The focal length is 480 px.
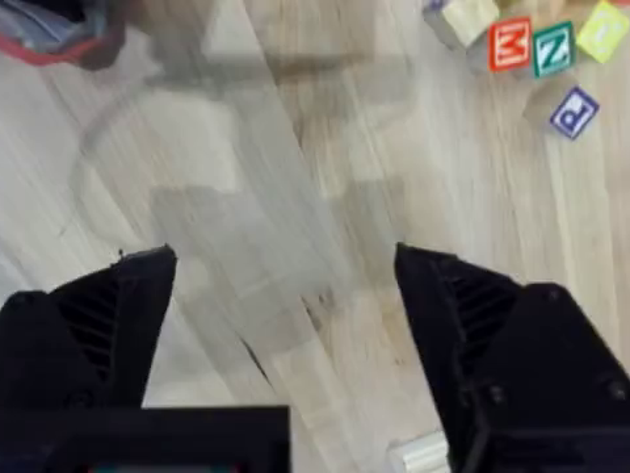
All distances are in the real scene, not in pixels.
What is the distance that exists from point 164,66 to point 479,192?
25.9 cm

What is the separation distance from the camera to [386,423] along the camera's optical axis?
0.48m

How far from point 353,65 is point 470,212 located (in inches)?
6.18

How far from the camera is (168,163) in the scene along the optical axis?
0.33 metres

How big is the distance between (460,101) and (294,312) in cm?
21.0

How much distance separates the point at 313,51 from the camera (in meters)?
0.33

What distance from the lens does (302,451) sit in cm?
47.0

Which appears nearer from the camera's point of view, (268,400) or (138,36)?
(138,36)

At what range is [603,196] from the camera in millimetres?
427

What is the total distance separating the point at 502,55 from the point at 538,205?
14.6cm

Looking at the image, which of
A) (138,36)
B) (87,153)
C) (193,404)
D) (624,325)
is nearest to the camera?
(138,36)

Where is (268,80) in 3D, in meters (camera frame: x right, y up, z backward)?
(-0.032, 0.107, -0.325)

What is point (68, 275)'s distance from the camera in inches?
13.72

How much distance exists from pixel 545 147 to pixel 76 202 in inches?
14.19

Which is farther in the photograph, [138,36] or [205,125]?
[205,125]

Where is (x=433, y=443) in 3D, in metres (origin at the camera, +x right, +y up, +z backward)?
(0.118, -0.207, -0.493)

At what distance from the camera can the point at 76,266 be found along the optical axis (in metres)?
0.35

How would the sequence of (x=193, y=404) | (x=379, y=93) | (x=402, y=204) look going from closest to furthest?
(x=379, y=93)
(x=402, y=204)
(x=193, y=404)

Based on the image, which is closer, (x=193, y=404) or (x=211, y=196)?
(x=211, y=196)

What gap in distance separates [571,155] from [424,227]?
0.13m

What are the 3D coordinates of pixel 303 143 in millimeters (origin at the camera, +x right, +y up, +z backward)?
(-9, 67, -348)

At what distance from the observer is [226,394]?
1.387ft

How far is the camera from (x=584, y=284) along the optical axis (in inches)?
18.21
